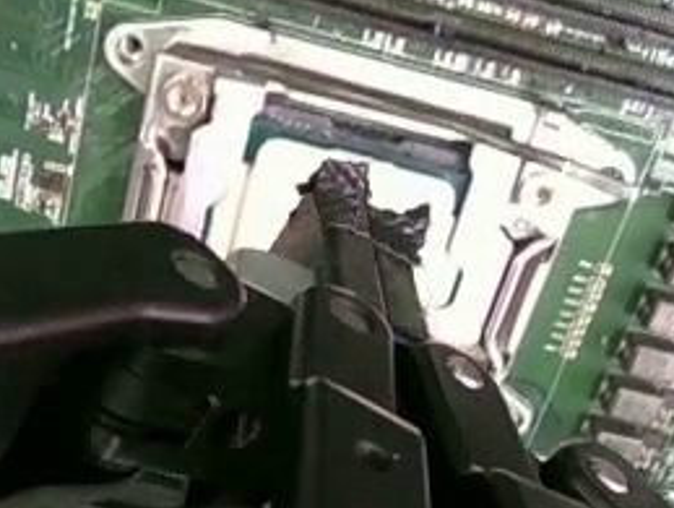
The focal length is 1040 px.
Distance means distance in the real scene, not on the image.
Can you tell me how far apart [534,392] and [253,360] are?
0.396 ft

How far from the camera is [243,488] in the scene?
98mm

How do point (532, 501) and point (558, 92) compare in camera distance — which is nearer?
point (532, 501)

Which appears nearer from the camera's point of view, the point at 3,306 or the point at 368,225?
the point at 3,306

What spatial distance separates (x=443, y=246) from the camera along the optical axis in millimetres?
201

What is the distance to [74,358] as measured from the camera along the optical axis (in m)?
0.099

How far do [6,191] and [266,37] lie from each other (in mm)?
62

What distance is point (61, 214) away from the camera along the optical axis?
0.208 m

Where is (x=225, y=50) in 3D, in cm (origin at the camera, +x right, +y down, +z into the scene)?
(-2.1, -3.7, 19.3)

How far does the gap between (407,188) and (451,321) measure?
0.029 metres

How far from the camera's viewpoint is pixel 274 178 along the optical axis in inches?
7.71

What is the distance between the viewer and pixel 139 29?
7.54 inches

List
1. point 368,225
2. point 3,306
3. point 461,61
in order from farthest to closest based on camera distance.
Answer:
point 461,61
point 368,225
point 3,306

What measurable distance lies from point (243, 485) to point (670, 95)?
13.0 cm

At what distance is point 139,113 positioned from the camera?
20.0 centimetres

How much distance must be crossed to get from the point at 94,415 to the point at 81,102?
10.7 cm

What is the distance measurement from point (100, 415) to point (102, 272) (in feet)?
0.049

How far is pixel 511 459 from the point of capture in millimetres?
112

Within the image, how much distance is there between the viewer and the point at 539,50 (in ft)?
0.631

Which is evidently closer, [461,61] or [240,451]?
[240,451]

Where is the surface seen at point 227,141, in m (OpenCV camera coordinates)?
(-0.021, -0.021, 0.193)

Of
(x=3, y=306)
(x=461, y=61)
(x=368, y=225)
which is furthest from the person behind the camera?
(x=461, y=61)

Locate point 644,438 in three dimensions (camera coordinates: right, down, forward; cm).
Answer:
(6.5, 4.0, 22.3)
